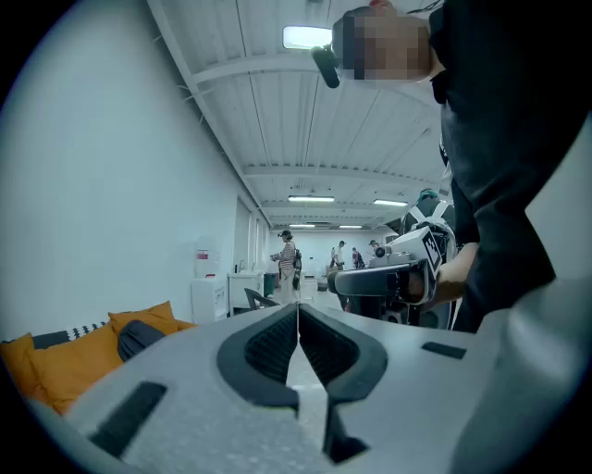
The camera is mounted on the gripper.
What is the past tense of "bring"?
Brought
Say the depth of the spot at pixel column 291, row 134. (in m)
1.77 meters
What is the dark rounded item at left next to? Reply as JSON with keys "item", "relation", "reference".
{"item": "dark rounded item", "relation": "next to", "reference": "orange cushions"}
Work out how far the spot at pixel column 228, row 140 is from the camera's viewpoint. (in m)
1.71 meters
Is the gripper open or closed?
Closed, tips together
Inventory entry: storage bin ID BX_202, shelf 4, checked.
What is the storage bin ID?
BX_202
Camera-to-small red-and-white sign located at column 200, row 255 range? (in m)
1.32 meters
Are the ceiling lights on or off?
The ceiling lights are on.
